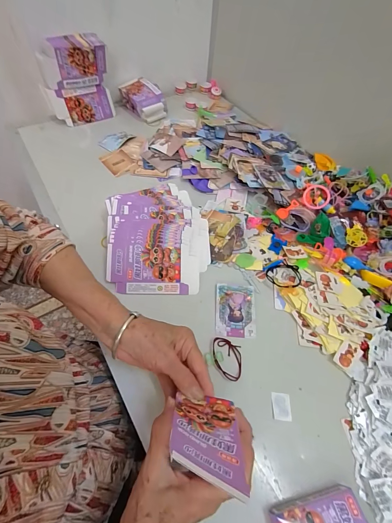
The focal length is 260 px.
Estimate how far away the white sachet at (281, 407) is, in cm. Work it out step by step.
Edge pixels: (279, 393), (283, 421)
Actual span ≈ 3.7 cm
Span in pixels = √((283 - 279)² + (421 - 393)²) = 28 px
Distance = focal length × actual span / span in pixels = 260 × 3.7 / 28 = 34.4 cm
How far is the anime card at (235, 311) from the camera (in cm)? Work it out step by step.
Edge pixels: (235, 285), (235, 337)
Actual span ≈ 8.2 cm
Span in pixels = 337 - 285 = 52 px
Distance = focal length × actual span / span in pixels = 260 × 8.2 / 52 = 41.0 cm
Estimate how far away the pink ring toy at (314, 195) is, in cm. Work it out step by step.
Edge pixels: (301, 197), (331, 197)
Actual span ≈ 6.0 cm
Span in pixels = 331 - 301 = 30 px
Distance = focal length × actual span / span in pixels = 260 × 6.0 / 30 = 52.0 cm
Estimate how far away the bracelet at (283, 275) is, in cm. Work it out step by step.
Edge pixels: (264, 274), (300, 274)
Actual span ≈ 6.1 cm
Span in pixels = 300 - 264 = 36 px
Distance = focal length × actual span / span in pixels = 260 × 6.1 / 36 = 44.1 cm
